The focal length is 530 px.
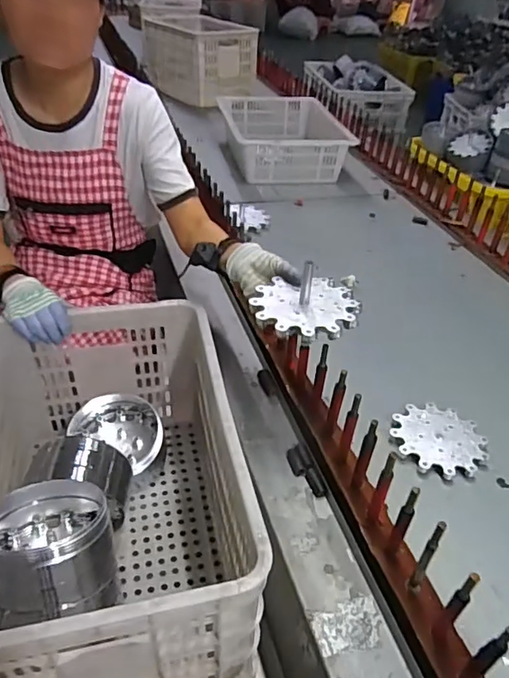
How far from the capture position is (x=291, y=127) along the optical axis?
2.005m

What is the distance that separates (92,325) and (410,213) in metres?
0.993

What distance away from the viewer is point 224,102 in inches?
74.38

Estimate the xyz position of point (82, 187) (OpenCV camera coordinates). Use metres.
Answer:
(-0.336, -0.295, 1.062)

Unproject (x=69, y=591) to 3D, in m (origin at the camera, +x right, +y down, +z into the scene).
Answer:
(-0.228, 0.311, 0.638)

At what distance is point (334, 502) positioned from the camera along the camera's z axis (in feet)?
2.379

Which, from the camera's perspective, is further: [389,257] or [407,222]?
[407,222]

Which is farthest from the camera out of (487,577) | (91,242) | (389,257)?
(389,257)

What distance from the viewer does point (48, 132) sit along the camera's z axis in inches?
39.65

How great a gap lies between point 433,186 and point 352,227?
0.298 metres

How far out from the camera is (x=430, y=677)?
546 mm

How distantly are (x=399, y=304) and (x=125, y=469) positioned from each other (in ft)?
2.301

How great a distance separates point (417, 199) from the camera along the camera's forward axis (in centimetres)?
154.8

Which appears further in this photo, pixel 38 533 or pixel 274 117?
pixel 274 117

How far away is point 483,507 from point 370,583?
221mm

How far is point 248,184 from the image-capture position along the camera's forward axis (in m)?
1.654

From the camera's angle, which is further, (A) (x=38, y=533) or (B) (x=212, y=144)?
(B) (x=212, y=144)

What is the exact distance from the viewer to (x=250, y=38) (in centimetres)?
222.4

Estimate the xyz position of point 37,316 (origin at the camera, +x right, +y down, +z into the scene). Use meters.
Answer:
(-0.339, -0.035, 0.835)

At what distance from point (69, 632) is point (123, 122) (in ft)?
2.751

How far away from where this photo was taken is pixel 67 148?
3.345 feet

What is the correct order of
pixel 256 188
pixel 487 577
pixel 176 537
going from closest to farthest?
pixel 487 577
pixel 176 537
pixel 256 188

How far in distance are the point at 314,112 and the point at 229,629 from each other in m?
1.813
